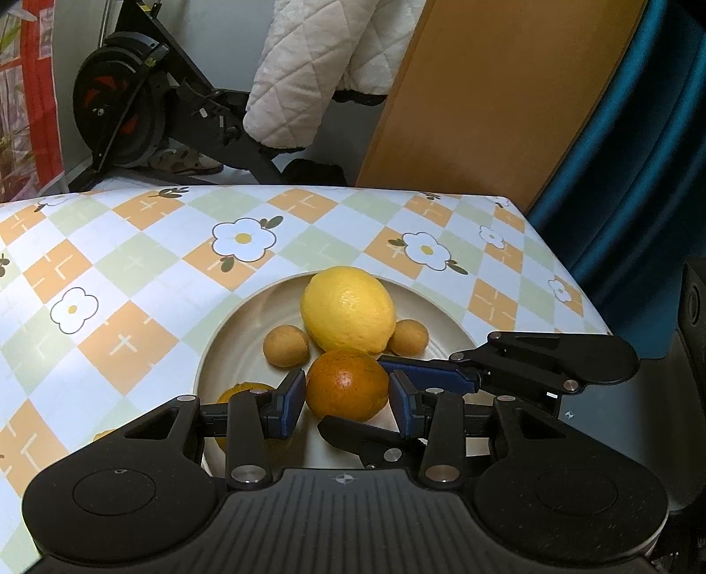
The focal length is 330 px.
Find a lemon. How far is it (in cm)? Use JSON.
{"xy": [347, 307], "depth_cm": 18.7}
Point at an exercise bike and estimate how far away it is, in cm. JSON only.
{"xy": [140, 94], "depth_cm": 70.5}
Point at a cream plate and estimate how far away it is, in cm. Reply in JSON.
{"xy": [234, 357], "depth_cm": 19.0}
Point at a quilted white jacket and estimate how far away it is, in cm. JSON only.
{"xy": [322, 47], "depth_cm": 46.4}
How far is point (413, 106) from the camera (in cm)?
43.7
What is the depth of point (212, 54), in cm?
86.3
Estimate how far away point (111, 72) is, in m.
0.635
